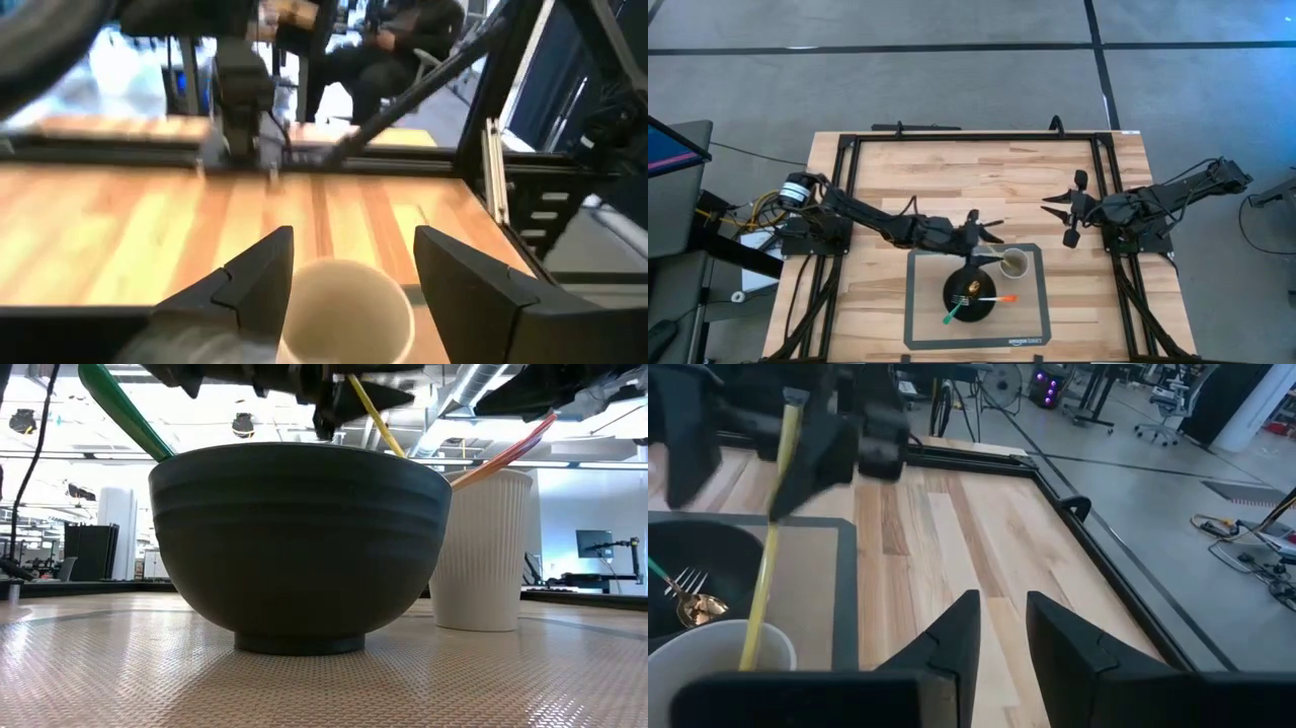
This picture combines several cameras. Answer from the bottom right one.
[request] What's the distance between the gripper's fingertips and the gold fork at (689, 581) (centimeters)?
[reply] 37.2 cm
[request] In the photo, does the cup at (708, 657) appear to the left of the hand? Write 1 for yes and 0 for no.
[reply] 1
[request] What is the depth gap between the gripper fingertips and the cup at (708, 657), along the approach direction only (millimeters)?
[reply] 84 mm
